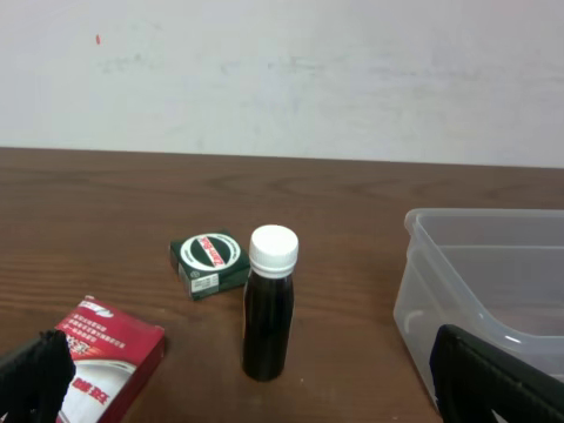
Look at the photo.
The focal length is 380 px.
Could you say whether the small green box at (209, 260) or the bottle at (269, 294) is closer to the end effector tips?
the bottle

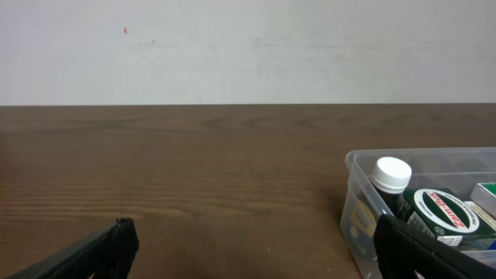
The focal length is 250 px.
Could you say whether the small green box at (435, 211) or the bottle at (391, 173) is closer to the end effector tips?
the bottle

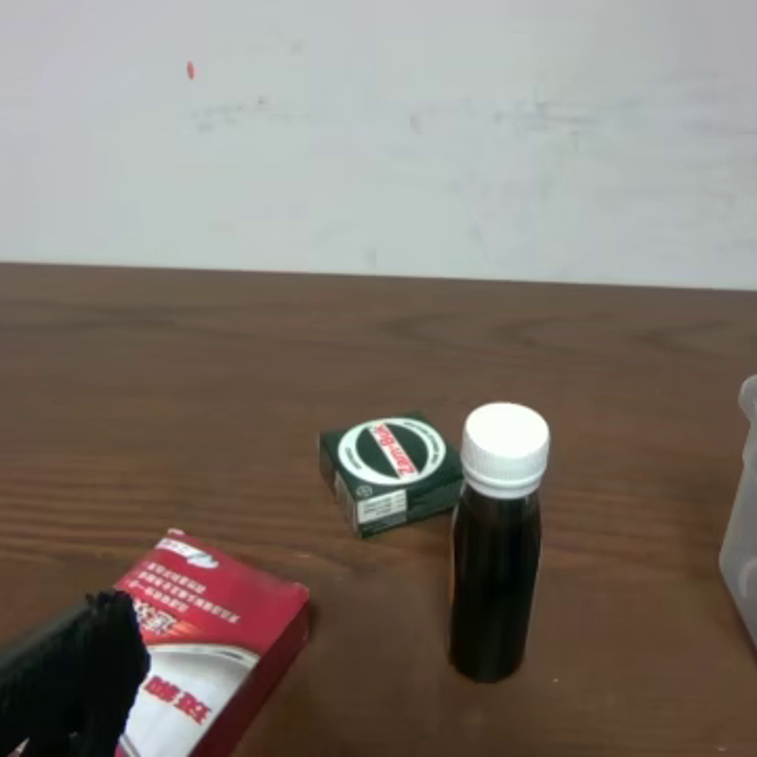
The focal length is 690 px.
Could you say whether the small green box at (390, 461) or the bottle at (507, 438) is closer to the end effector tips?
the bottle

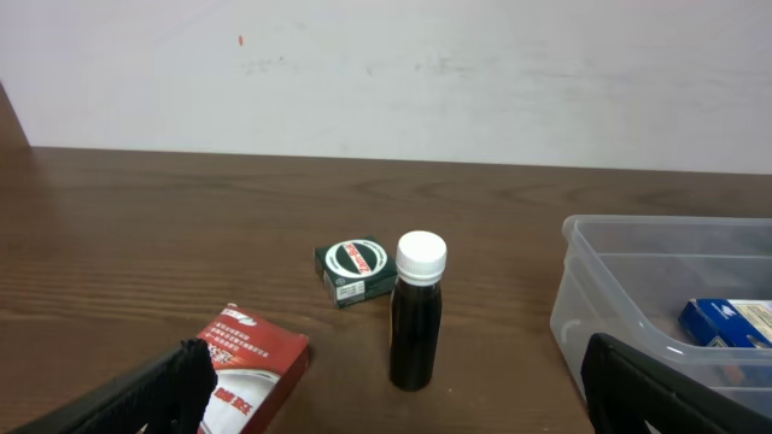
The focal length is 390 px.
Could you say whether the bottle at (422, 251) or the small green box at (355, 264) is closer to the end effector tips?
the bottle

